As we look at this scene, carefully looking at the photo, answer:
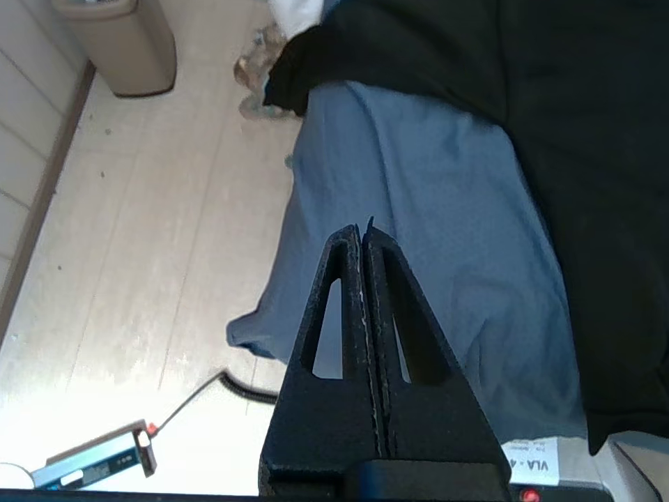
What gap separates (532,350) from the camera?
498mm

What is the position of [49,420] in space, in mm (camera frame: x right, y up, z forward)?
(-677, -404, 1045)

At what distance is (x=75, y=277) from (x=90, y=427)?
369 mm

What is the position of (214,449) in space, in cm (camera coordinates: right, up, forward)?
(-27.4, -45.2, 101.6)

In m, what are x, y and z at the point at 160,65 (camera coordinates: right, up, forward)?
(-0.468, 0.498, 1.207)

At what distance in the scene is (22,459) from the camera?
102.4 cm

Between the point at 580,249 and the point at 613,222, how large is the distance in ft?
0.15

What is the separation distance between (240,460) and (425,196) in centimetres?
79.6

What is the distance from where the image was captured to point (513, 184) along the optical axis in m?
0.51

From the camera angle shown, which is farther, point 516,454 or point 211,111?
point 211,111

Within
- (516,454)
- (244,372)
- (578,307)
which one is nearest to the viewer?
(578,307)

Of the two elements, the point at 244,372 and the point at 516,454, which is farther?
the point at 244,372

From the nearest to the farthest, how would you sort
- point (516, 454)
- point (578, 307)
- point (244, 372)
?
point (578, 307)
point (516, 454)
point (244, 372)

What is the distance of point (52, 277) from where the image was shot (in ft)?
3.72

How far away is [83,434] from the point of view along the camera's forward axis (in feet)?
3.39

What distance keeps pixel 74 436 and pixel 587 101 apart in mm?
1198

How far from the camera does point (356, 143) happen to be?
0.54m

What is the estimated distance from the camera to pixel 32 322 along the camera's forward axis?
1.10m

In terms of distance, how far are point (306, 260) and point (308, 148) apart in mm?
167

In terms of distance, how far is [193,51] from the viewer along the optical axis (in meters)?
1.30

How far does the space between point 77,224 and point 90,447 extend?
557mm

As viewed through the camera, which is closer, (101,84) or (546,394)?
(546,394)

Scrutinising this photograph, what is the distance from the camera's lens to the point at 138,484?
3.257 ft
